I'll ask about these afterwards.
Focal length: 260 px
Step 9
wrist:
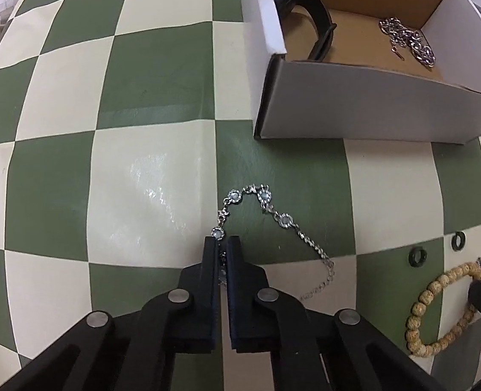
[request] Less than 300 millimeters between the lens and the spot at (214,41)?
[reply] yes
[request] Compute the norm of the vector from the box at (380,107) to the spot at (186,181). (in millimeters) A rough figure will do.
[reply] 106 millimeters
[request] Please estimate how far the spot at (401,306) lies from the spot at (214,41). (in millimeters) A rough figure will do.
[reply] 212 millimeters
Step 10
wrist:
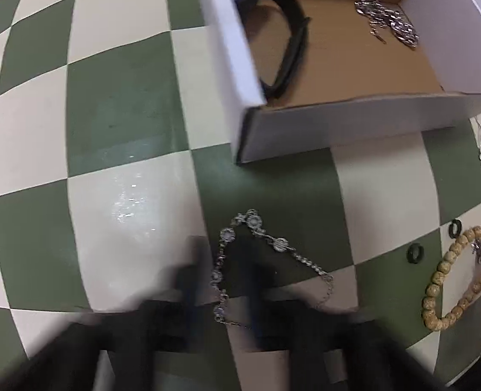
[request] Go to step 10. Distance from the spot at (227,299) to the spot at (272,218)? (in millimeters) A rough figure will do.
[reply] 49 millimeters
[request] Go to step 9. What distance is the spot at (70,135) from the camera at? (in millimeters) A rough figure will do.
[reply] 139 millimeters
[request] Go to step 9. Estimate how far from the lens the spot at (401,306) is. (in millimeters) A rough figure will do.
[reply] 132 millimeters
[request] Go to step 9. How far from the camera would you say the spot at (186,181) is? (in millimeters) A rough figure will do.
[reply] 138 millimeters
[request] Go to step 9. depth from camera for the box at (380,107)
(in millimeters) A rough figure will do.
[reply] 105 millimeters
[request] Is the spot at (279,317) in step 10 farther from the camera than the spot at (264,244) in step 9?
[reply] no
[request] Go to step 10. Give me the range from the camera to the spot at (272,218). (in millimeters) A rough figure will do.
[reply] 135 millimeters
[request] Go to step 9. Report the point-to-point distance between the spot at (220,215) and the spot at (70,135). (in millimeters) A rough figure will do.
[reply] 109 millimeters
